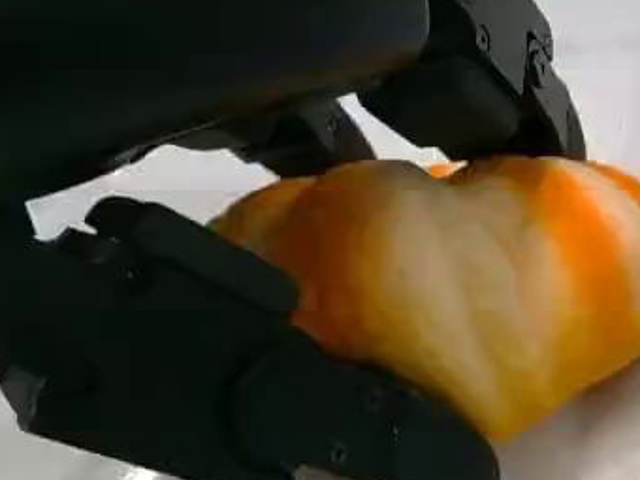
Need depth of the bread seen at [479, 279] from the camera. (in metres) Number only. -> 0.126
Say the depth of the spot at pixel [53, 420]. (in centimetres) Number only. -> 8.5
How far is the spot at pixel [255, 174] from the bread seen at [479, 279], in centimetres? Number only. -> 13.9
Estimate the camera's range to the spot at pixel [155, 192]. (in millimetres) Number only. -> 261
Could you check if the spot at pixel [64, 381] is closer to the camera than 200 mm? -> Yep.
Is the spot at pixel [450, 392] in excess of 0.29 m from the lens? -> Nope.
